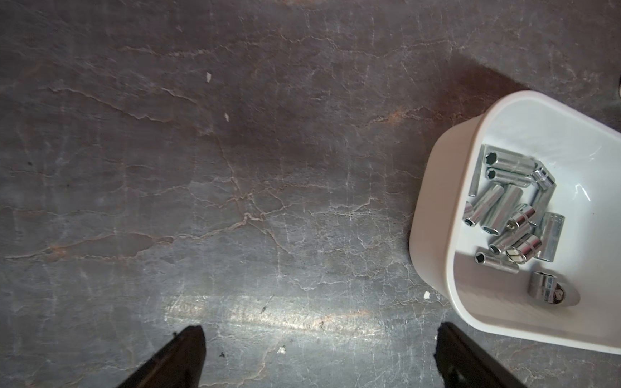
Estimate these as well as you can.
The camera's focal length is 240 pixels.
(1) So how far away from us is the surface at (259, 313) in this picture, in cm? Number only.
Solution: 19.6
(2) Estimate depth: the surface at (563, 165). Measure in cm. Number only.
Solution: 24.6
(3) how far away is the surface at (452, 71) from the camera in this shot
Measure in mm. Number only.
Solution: 225
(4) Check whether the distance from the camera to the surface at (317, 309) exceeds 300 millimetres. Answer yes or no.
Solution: no
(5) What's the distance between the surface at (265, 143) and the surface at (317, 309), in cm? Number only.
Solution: 13.7
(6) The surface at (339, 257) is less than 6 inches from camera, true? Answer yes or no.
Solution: no
